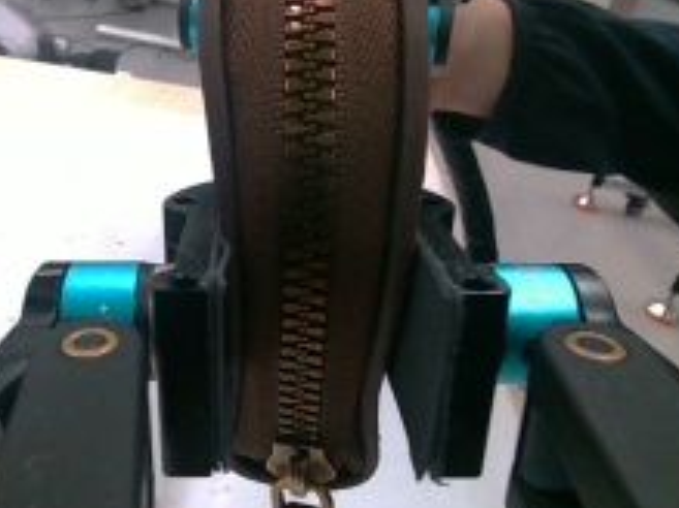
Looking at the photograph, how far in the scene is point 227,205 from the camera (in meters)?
0.09

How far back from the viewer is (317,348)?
0.10 m

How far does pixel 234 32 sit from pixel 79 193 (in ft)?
1.08

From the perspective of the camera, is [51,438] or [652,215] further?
[652,215]

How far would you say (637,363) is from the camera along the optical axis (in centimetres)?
7.5

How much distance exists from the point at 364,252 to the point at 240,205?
1.7 cm

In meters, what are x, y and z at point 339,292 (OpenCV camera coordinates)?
(0.000, 0.005, 0.092)

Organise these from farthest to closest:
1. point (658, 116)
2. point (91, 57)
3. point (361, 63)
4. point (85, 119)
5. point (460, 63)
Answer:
point (91, 57), point (85, 119), point (658, 116), point (460, 63), point (361, 63)

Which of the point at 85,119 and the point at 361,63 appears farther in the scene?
the point at 85,119

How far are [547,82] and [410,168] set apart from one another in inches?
11.33

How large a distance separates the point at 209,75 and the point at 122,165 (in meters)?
0.36

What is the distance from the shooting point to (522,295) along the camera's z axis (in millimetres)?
90

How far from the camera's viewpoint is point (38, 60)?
71.53 inches

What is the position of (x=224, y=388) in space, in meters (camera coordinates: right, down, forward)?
(-0.015, 0.017, 0.086)

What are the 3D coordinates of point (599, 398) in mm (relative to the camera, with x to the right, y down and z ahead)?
(25, 14, 69)

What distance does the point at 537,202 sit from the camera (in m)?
2.07

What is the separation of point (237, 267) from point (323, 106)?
24mm

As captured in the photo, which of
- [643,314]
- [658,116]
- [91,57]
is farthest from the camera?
[91,57]

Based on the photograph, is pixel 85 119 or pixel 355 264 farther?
pixel 85 119

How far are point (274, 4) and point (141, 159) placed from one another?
1.229 feet

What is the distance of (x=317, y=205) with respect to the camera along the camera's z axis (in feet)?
0.29

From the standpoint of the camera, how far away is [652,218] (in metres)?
2.13

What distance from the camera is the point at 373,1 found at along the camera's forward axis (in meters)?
0.08
